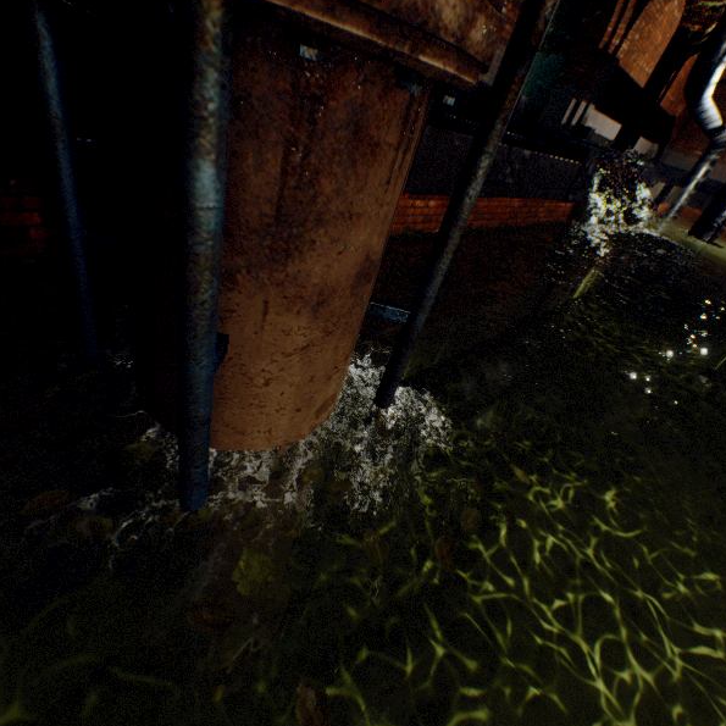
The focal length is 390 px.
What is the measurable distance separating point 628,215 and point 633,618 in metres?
11.9

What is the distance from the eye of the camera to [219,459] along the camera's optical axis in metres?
1.74

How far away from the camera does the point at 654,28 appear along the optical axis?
1103 centimetres

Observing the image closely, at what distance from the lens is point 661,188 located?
1346 cm

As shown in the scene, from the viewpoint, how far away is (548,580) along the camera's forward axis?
634 cm

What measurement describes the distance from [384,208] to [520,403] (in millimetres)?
8998

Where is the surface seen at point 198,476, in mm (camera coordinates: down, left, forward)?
(388, 564, 1356)

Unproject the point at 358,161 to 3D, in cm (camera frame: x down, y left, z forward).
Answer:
(-58, 1, 111)

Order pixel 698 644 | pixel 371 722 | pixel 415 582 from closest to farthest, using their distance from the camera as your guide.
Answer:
1. pixel 371 722
2. pixel 415 582
3. pixel 698 644

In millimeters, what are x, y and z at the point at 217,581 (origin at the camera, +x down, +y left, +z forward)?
(1340, 892, 2447)

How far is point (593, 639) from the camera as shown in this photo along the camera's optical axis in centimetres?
577

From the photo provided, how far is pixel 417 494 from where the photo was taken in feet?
21.5

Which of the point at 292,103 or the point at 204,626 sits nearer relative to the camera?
the point at 292,103

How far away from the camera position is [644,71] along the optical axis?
12.3 meters

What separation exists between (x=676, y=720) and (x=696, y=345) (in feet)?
46.9

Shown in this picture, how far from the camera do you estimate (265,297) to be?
4.20 ft

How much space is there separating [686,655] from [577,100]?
12561 mm

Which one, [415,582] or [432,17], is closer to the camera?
[432,17]

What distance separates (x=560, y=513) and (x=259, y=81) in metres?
8.49

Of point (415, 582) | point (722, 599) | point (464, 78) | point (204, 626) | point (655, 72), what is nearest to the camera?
point (464, 78)

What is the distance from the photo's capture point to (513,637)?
5.33 meters

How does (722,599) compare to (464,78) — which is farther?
(722,599)

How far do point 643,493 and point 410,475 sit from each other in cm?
548
